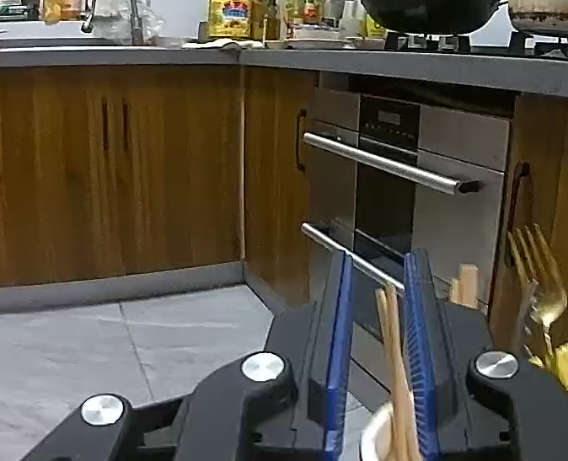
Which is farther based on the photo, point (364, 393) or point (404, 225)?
point (364, 393)

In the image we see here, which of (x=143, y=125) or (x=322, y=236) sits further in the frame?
(x=143, y=125)

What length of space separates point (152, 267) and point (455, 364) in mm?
1618

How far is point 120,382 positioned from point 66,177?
1.974ft

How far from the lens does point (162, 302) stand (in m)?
1.65

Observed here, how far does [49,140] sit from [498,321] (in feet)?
4.11

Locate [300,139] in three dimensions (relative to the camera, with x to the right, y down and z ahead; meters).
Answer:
(0.039, -0.220, 1.249)

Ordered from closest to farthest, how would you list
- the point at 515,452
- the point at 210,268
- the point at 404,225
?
the point at 515,452 → the point at 404,225 → the point at 210,268

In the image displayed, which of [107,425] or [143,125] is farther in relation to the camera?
[143,125]

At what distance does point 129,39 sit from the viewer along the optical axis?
69.52 inches

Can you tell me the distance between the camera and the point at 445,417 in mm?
77

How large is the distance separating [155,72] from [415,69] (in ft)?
3.00

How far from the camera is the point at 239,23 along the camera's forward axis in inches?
70.06

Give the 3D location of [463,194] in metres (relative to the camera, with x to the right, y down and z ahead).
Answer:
(0.273, -0.052, 0.757)

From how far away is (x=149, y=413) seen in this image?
8.2cm

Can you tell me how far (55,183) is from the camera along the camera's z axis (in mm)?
1424

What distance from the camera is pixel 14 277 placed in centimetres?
145.3

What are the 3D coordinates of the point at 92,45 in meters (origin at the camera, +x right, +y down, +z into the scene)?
(-0.706, -0.624, 1.683)

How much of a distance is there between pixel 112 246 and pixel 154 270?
16.0cm

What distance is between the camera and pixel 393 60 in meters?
0.83

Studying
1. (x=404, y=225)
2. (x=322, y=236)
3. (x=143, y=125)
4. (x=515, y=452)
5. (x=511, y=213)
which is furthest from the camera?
(x=143, y=125)

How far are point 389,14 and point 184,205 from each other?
2.824ft

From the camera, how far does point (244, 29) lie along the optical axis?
179.2cm
